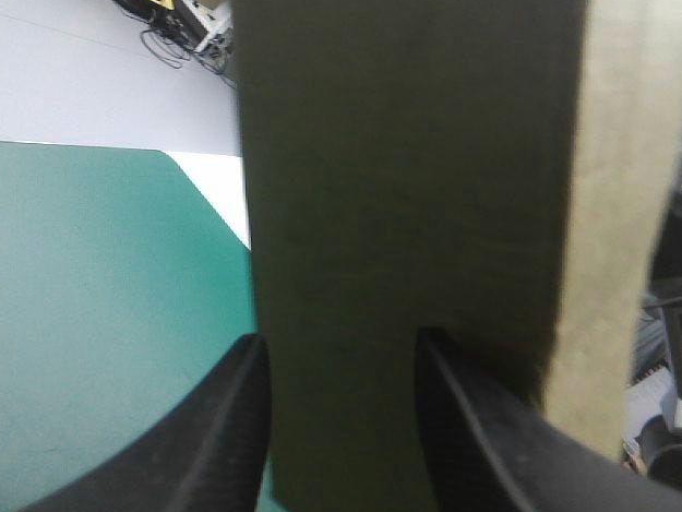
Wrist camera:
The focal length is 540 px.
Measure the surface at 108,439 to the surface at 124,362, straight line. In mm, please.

89 mm

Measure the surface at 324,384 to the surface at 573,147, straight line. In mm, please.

85 mm

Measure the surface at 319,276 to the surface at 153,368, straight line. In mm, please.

499 mm

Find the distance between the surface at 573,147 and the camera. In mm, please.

97 mm

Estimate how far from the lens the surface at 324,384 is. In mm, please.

144 mm

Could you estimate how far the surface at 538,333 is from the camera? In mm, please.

108 mm

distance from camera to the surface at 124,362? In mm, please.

558 mm

